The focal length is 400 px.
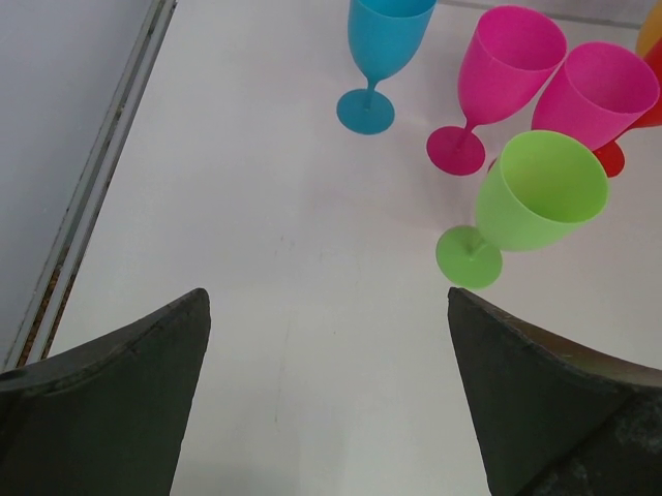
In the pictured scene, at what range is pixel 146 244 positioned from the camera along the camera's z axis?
0.43 m

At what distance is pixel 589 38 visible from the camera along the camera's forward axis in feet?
2.00

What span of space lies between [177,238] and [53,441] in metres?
0.39

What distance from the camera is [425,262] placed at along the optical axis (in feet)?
1.45

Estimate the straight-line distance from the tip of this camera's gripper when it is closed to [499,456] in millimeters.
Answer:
73

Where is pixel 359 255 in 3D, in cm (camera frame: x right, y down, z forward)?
(2.8, 0.8, 43.9)

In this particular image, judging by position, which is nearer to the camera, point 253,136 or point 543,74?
point 543,74

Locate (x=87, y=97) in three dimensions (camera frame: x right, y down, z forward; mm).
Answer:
(-302, -185, 488)

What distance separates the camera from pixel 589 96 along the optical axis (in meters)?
0.39

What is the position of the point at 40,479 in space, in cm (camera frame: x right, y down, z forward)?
(-4.9, 3.9, 6.7)

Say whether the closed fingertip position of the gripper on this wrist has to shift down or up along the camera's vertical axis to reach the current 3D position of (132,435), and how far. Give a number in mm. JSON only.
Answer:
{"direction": "down", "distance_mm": 25}

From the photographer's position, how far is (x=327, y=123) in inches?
20.00

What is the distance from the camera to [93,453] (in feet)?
0.25

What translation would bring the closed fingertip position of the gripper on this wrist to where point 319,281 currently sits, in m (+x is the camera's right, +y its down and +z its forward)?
(-0.014, 0.016, 0.275)

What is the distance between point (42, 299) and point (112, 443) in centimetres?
42.3

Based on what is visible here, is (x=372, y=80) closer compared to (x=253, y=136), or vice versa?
(x=372, y=80)

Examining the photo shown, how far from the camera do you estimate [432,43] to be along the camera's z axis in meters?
0.58

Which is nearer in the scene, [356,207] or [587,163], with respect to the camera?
[587,163]

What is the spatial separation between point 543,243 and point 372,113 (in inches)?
11.41

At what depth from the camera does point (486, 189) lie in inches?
12.44

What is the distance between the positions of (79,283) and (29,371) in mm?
385

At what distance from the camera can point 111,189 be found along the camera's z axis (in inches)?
17.71

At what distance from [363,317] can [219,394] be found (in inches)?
6.15

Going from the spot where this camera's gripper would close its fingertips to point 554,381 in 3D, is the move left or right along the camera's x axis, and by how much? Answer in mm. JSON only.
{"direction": "right", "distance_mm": 46}

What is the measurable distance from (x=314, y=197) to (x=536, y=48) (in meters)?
0.27

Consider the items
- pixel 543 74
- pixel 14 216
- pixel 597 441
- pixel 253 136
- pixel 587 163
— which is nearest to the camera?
pixel 597 441

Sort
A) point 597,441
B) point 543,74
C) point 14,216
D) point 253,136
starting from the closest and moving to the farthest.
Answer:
point 597,441 < point 543,74 < point 14,216 < point 253,136
